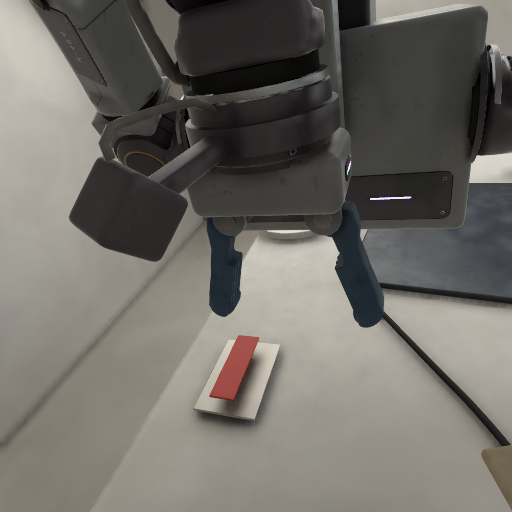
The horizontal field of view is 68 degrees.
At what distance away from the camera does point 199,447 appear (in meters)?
0.525

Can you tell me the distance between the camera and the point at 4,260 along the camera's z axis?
150.1 cm

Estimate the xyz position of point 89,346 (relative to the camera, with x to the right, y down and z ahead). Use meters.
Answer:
(-0.852, 0.463, 1.923)

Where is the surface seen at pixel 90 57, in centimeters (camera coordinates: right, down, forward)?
(-15.7, -18.8, 35.6)

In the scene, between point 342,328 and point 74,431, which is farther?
point 74,431

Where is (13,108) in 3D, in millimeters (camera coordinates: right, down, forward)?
(-986, -600, 1528)

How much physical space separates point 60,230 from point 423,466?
1748 millimetres

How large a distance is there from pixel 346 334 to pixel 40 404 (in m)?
1.573

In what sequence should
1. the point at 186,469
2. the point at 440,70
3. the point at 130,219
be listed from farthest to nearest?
the point at 186,469, the point at 440,70, the point at 130,219

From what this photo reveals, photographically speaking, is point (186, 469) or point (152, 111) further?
point (186, 469)

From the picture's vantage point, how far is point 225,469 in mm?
492

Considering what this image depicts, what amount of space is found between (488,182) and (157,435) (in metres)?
1.060

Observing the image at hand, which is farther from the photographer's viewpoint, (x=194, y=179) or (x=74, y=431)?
(x=74, y=431)

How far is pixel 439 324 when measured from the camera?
2.100ft

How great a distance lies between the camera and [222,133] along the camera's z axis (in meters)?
0.145

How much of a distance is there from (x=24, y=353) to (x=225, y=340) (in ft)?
4.272

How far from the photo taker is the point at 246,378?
0.600 meters

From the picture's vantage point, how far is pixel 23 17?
5.129 ft

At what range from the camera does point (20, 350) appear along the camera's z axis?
1.570 metres

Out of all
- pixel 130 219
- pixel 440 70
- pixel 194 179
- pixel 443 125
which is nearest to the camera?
pixel 130 219

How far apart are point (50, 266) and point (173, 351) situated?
680 mm

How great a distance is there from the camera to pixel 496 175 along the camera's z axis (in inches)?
42.94

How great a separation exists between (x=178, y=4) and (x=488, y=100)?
1.004 feet
